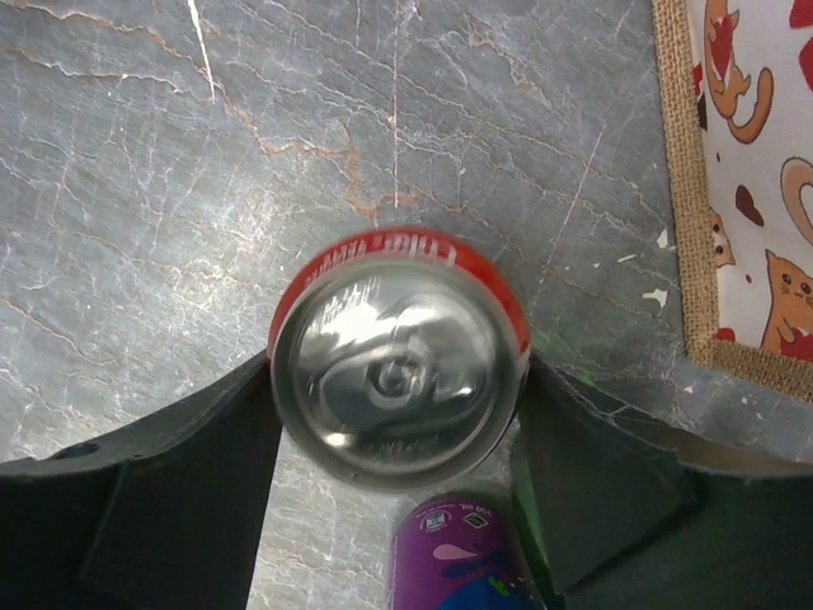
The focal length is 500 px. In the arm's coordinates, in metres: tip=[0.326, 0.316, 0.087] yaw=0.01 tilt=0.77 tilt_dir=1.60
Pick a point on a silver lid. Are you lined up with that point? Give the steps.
Silver lid: at (396, 355)
Where the gripper would land, going straight down: (400, 362)
Offset right in the image ≈ 0.000 m
Offset up in the image ≈ 0.008 m
Image right, in the arm's axes = (cos(yaw), sin(yaw)) = (cos(0.01), sin(0.01)) = (1.000, 0.010)
Image up, in the arm's axes = (-sin(yaw), cos(yaw)) = (-0.010, 1.000)
Move = offset right × image right + offset up × image up = 0.000 × (1.000, 0.010) + 0.008 × (-0.010, 1.000) = (0.000, 0.008) m
Target = tip + move = (0.326, 0.316) + (0.000, 0.008) = (0.326, 0.324) m
Distance to move = √(0.000² + 0.008²) = 0.008 m
Lined up (within 0.02 m)? 0.008 < 0.02, so yes
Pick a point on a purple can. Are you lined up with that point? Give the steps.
Purple can: at (455, 562)
Where the gripper would land, going straight down: (400, 362)
Offset right in the image ≈ 0.020 m
Offset up in the image ≈ -0.082 m
Image right, in the arm's axes = (cos(yaw), sin(yaw)) = (cos(0.01), sin(0.01)) = (1.000, 0.010)
Image up, in the arm's axes = (-sin(yaw), cos(yaw)) = (-0.010, 1.000)
Move = offset right × image right + offset up × image up = 0.020 × (1.000, 0.010) + (-0.082) × (-0.010, 1.000) = (0.021, -0.082) m
Target = tip + move = (0.326, 0.316) + (0.021, -0.082) = (0.347, 0.234) m
Distance to move = √(0.021² + (-0.082)²) = 0.085 m
Lined up (within 0.02 m)? 0.085 ≥ 0.02, so no
